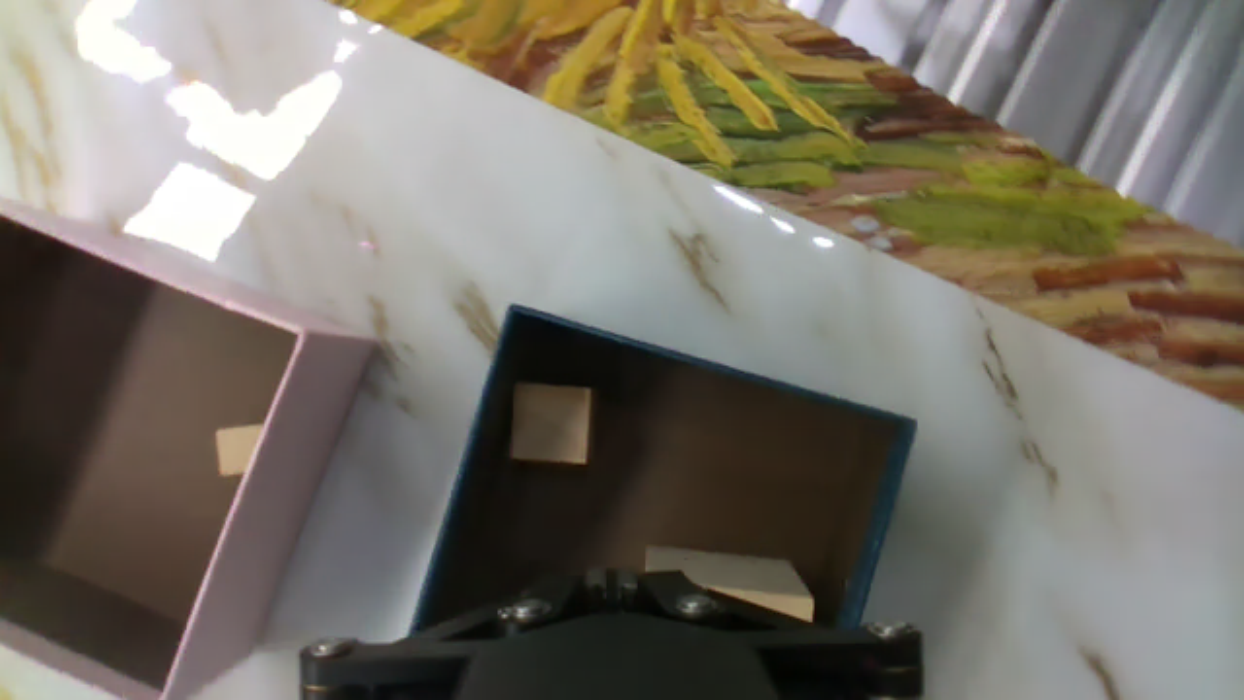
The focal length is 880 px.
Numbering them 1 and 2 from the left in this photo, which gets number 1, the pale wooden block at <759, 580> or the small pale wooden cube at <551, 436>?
The small pale wooden cube
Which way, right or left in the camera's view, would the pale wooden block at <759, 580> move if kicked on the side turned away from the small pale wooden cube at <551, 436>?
Left
